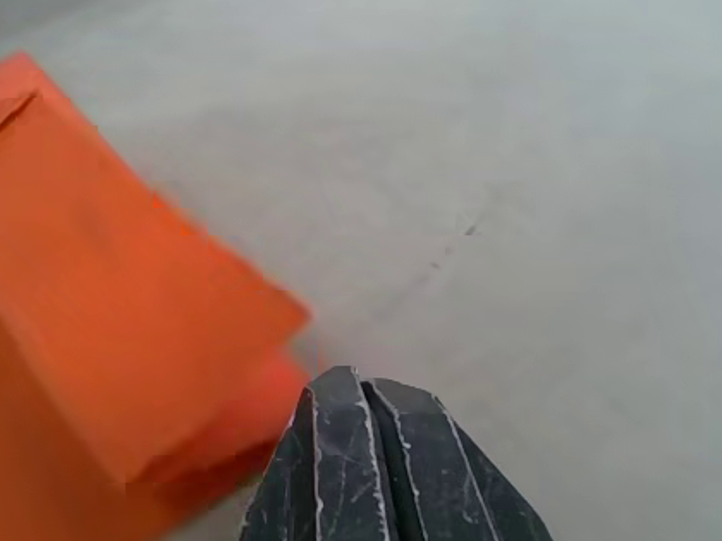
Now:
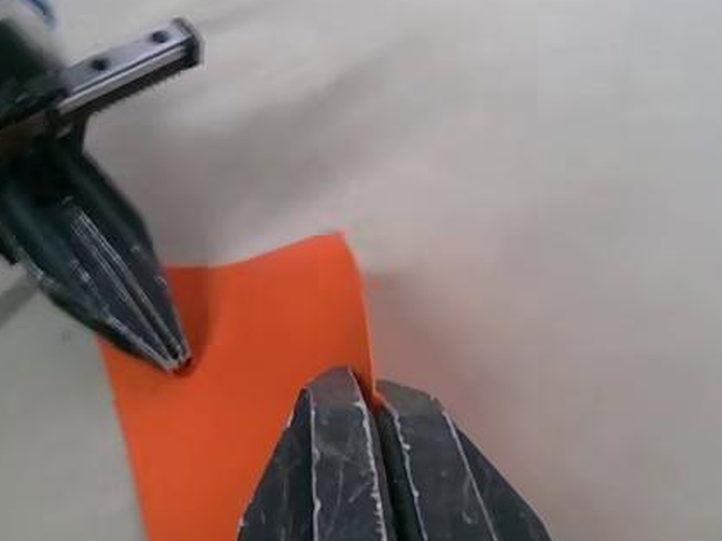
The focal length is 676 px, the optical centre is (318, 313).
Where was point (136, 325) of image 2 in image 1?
moved
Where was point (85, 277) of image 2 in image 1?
moved
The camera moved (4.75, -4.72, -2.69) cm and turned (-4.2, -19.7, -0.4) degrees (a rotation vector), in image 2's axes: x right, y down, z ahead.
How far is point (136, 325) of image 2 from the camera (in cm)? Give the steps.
Same point in image 1: it moved, so can't triangulate
Depth by eye ≈ 15.6 cm
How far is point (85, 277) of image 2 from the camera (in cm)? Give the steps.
Same point in image 1: it moved, so can't triangulate
Depth by eye ≈ 16.0 cm
